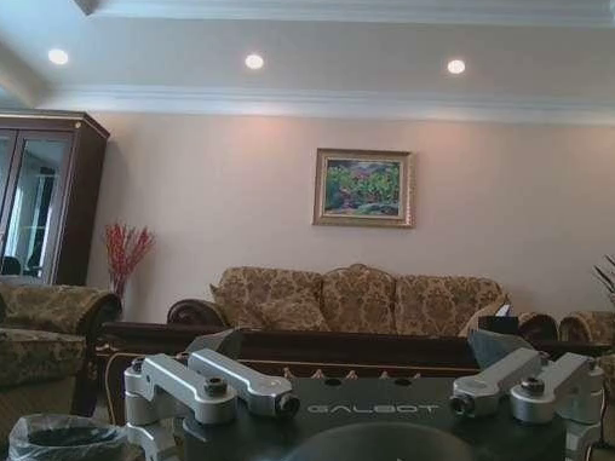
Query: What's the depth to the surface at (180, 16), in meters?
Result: 3.15 m
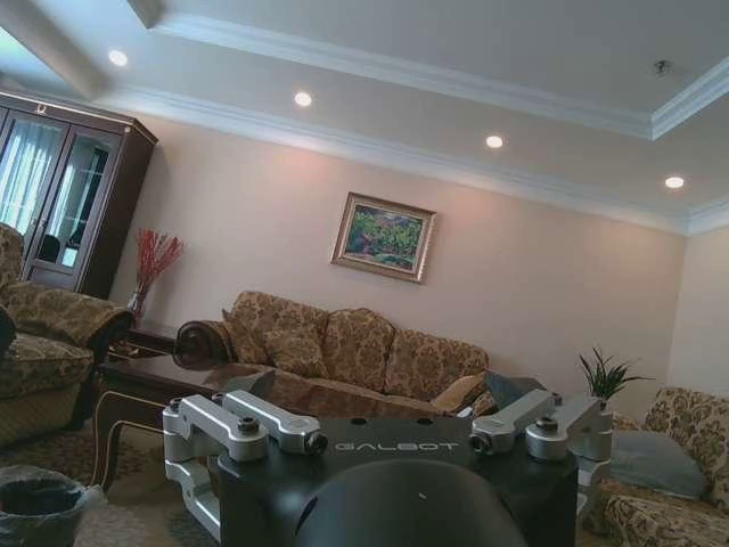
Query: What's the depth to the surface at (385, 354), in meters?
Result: 3.43 m
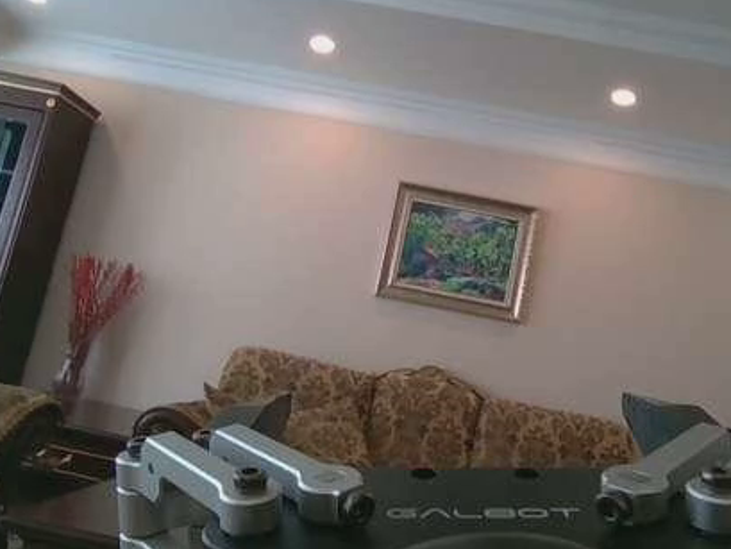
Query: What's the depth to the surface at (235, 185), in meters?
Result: 3.96 m
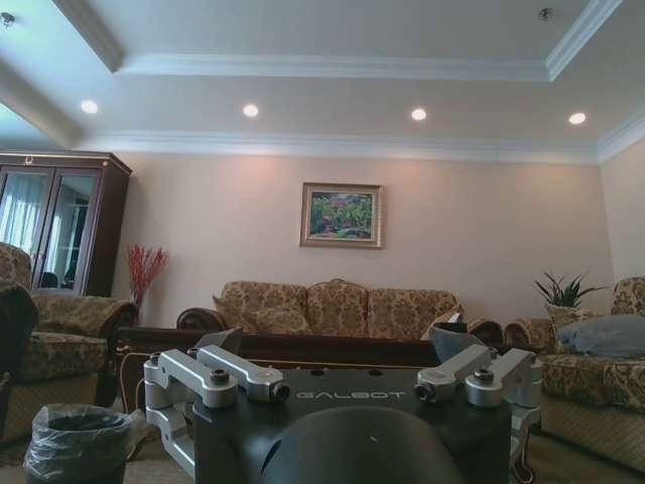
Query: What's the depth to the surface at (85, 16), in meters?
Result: 2.73 m
